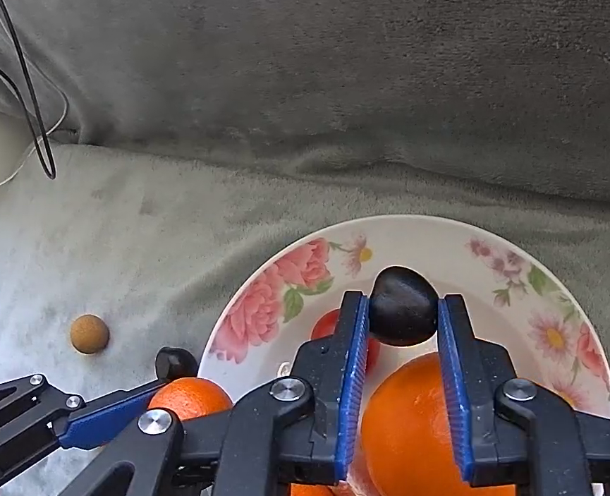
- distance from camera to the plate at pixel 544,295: 14.8 centimeters
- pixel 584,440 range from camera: 6.3 centimeters
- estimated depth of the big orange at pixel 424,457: 12.0 centimeters
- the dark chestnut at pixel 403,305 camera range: 11.5 centimeters
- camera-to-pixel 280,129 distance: 25.3 centimeters
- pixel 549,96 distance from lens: 13.7 centimeters
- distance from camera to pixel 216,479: 6.2 centimeters
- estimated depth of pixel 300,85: 20.0 centimeters
